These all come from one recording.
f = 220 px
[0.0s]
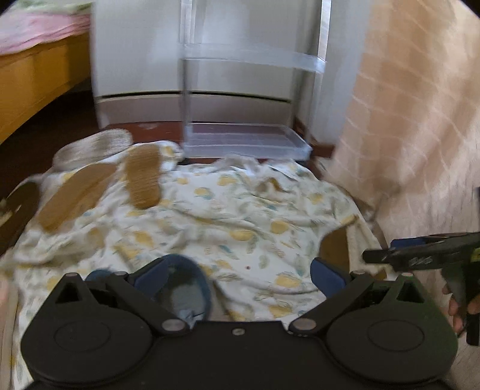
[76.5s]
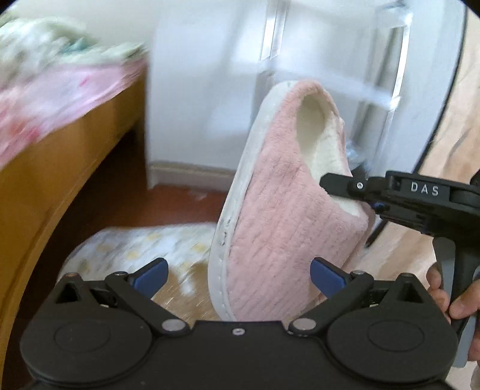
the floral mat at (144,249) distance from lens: 611 mm.
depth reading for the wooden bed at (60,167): 411 mm.
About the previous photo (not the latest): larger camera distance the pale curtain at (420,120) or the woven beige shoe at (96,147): The woven beige shoe.
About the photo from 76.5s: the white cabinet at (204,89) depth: 582 mm.
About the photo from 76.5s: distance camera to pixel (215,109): 622 mm.
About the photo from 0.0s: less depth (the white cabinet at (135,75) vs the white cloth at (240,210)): The white cloth.
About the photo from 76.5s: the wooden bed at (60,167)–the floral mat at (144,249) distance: 333 mm.
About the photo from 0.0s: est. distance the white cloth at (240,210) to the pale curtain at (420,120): 439 mm.
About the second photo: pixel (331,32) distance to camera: 456 mm.
